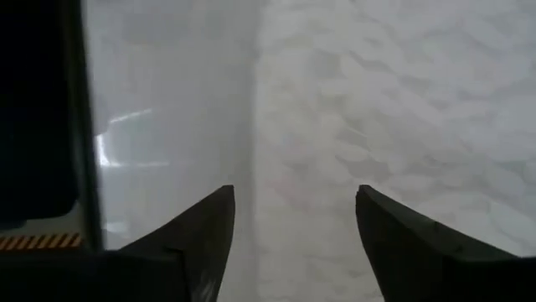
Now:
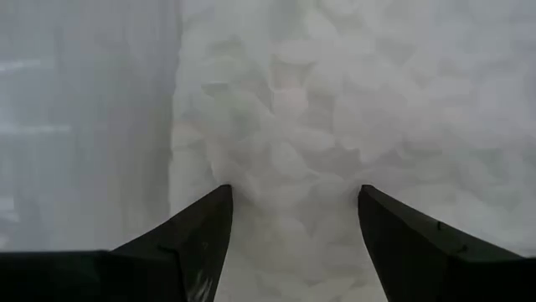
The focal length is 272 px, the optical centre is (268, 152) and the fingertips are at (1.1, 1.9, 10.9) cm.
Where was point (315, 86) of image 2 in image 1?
[350, 112]
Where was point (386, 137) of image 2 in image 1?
[413, 151]
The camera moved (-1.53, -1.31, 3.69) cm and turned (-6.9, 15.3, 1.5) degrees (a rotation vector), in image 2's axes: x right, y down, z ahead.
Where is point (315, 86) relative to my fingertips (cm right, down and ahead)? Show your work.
Match in image 1: (350, 112)
Lens distortion: small
Corrected for the turn = (350, 112) rotated by (6.9, -15.3, -1.5) degrees = (275, 79)
Parallax in x = 275 - 315 = -40 px
Pixels from centre = 275 - 268 = 7 px
Depth = (focal length * move right - pixels from centre * move ahead) / parallax = (272 * (-1.53) - 7 * 3.69) / (-40) = (-416.16 - 25.83) / (-40) = -441.99 / (-40) = 11.0 cm
Right of the camera = (x - centre x) * depth / focal length = (315 - 268) * 11.0 / 272 = 1.9 cm
Down from the camera = (y - centre y) * depth / focal length = (86 - 152) * 11.0 / 272 = -2.7 cm
Offset = (right, down, depth) - fingertips = (1.9, -2.7, 11.0) - (1.1, 1.9, 10.9) = (0.8, -4.6, 0.1) cm
Would the fingertips close on that exact spot? no
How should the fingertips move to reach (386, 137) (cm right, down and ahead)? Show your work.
Match in image 1: (413, 151)
Lens distortion: small
Corrected for the turn = (413, 151) rotated by (6.9, -15.3, -1.5) degrees = (330, 117)
Parallax in x = 330 - 386 = -56 px
Pixels from centre = 330 - 268 = 62 px
Depth = (focal length * move right - pixels from centre * move ahead) / parallax = (272 * (-1.53) - 62 * 3.69) / (-56) = (-416.16 - 228.78) / (-56) = -644.94 / (-56) = 11.5 cm
Right of the camera = (x - centre x) * depth / focal length = (386 - 268) * 11.5 / 272 = 5.0 cm
Down from the camera = (y - centre y) * depth / focal length = (137 - 152) * 11.5 / 272 = -0.6 cm
Offset = (right, down, depth) - fingertips = (5.0, -0.6, 11.5) - (1.1, 1.9, 10.9) = (3.9, -2.5, 0.6) cm
Would the fingertips close on that exact spot? no
